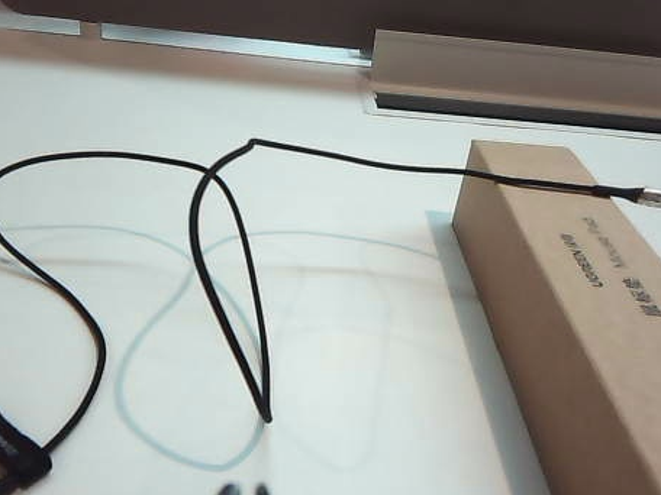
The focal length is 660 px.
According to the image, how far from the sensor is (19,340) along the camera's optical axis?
318mm

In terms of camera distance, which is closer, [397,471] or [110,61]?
[397,471]

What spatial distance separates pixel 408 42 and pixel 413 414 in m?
0.51

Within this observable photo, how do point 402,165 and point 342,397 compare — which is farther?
point 402,165

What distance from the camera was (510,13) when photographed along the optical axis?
74.2cm

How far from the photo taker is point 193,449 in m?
0.28

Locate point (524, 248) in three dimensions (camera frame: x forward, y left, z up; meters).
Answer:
(0.336, -0.098, 0.000)

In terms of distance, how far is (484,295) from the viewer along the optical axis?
1.278ft

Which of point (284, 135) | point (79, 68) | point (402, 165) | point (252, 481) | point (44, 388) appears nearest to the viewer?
point (252, 481)

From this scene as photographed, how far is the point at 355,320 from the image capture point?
0.37 m

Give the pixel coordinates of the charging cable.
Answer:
(226,230)

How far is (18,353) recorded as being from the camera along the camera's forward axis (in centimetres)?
31.1

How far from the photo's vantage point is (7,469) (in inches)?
9.83

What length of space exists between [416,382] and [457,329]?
0.06 metres

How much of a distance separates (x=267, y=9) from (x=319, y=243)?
40.6 cm

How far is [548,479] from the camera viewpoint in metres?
0.29

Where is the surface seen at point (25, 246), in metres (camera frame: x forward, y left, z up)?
(0.385, 0.180, 0.000)

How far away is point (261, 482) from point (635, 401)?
14.6 centimetres
